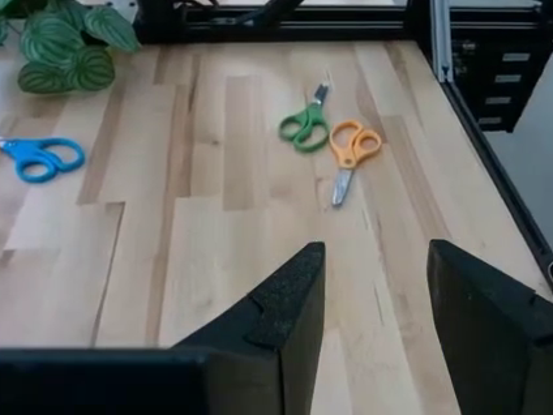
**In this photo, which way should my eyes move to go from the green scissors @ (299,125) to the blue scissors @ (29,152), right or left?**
left

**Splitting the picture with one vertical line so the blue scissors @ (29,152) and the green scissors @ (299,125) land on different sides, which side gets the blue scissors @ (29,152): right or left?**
left

